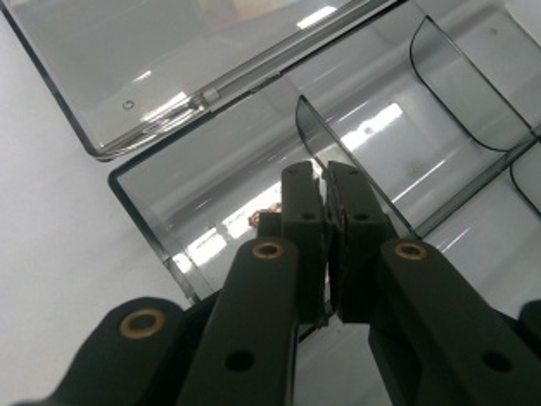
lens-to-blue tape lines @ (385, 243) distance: No blue tape lines in view
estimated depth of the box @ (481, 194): 14.5cm
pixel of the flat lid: (187, 56)
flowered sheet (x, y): Not in the image
